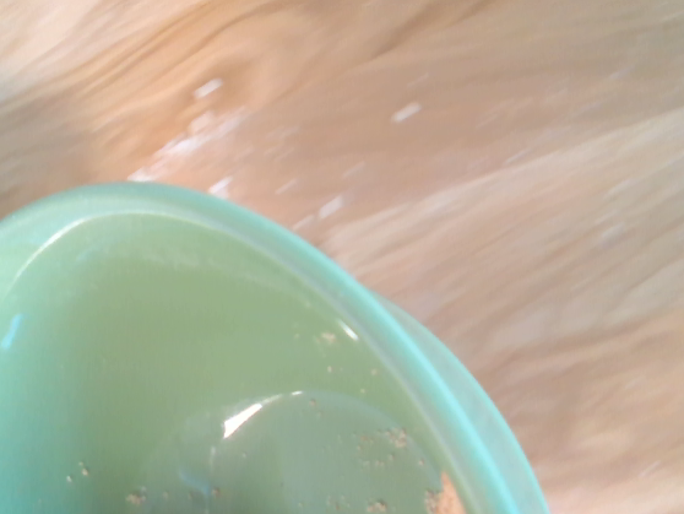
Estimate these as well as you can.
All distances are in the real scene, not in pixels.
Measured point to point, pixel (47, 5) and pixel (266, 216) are 14.4 centimetres apart.
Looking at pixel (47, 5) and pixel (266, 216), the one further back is pixel (47, 5).
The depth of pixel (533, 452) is 20.5 centimetres.
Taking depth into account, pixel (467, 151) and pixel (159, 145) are 11.6 centimetres apart.
